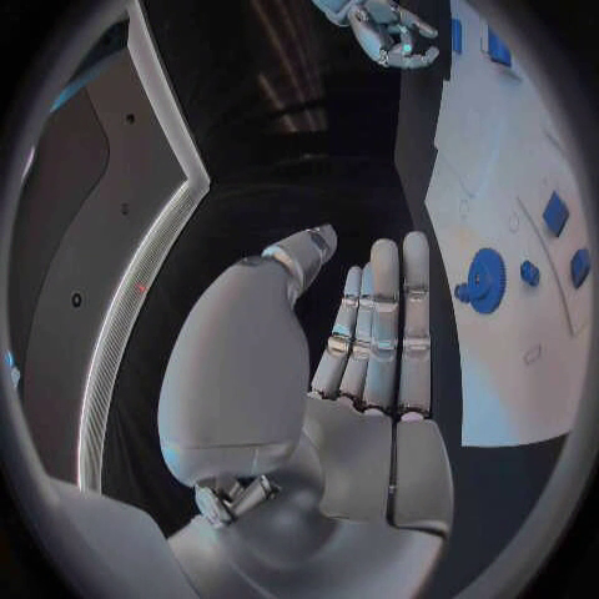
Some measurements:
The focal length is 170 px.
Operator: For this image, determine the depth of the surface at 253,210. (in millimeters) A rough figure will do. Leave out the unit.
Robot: 865
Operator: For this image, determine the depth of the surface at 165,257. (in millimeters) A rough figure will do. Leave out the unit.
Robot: 970
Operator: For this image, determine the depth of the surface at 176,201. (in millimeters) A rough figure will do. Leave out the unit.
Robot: 1043
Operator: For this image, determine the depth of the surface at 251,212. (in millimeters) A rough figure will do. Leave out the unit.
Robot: 863
